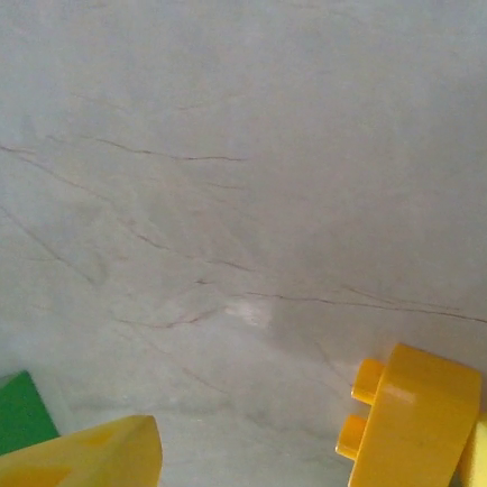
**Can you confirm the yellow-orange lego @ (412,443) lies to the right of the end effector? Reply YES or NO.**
YES

